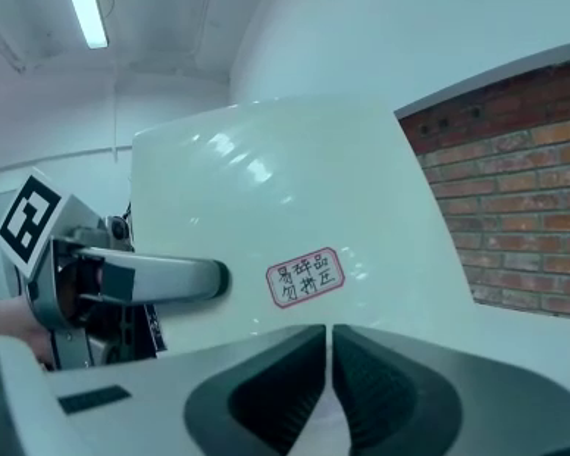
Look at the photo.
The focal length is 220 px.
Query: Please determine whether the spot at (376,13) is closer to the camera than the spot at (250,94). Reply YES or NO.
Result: YES.
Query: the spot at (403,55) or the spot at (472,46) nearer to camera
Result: spot at (472,46)
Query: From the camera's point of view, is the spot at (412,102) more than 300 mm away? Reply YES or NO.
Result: YES.
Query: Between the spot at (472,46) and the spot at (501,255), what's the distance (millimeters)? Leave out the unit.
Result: 597
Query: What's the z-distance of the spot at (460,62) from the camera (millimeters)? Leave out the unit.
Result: 365
